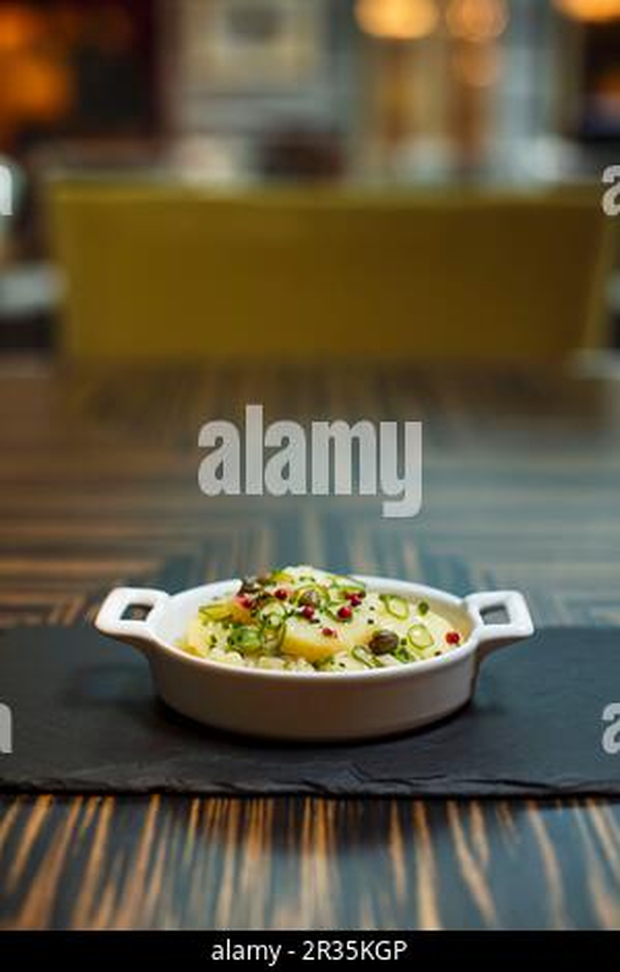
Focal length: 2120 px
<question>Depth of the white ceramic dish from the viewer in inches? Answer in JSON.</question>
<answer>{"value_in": 32.0}</answer>
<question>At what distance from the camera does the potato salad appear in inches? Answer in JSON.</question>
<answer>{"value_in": 33.3}</answer>
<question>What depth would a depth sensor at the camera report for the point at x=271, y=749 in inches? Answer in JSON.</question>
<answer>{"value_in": 32.6}</answer>
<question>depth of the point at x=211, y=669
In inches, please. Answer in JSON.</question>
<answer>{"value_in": 32.5}</answer>
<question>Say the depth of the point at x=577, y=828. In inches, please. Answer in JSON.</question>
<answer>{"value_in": 30.5}</answer>
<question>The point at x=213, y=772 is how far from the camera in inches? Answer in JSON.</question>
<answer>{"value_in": 31.8}</answer>
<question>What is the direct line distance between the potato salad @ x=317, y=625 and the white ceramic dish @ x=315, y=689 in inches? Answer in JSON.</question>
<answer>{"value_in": 1.5}</answer>
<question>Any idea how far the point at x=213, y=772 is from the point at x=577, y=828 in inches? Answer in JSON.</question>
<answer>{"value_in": 5.5}</answer>
